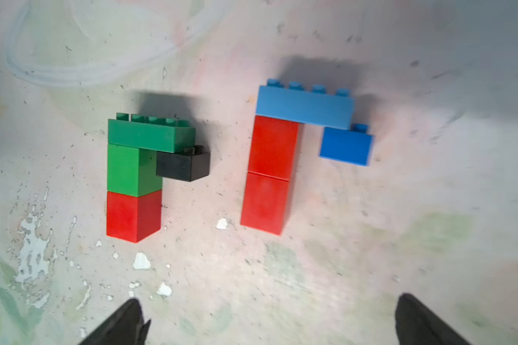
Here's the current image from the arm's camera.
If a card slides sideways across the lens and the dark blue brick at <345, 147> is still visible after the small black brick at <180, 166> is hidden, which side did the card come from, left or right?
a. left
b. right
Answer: a
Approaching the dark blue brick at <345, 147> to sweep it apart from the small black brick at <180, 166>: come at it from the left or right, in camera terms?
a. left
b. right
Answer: a
